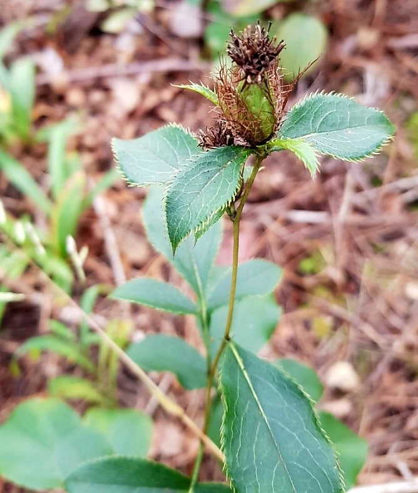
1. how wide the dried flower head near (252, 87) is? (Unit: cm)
Just about 2.4 centimeters.
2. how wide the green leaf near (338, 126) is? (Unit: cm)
Just about 1.9 centimeters.
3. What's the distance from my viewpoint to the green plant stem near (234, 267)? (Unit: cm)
24.9 centimeters, roughly.
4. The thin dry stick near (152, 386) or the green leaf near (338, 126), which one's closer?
The green leaf is closer.
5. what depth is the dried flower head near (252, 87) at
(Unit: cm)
The dried flower head near (252, 87) sits about 21.9 centimeters away.
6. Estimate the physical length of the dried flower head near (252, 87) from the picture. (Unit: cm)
About 3.7 centimeters.
